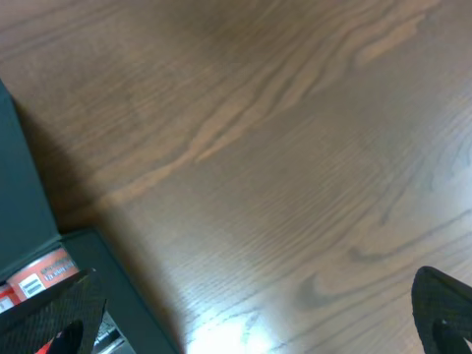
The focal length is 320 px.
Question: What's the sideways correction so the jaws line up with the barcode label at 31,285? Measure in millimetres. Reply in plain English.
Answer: Roughly 186 millimeters to the left.

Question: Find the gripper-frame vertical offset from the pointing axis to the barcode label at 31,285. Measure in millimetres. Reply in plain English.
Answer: It's 123 millimeters down in the gripper's frame.

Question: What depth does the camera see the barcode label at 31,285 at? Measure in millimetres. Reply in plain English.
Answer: Roughly 265 millimeters.

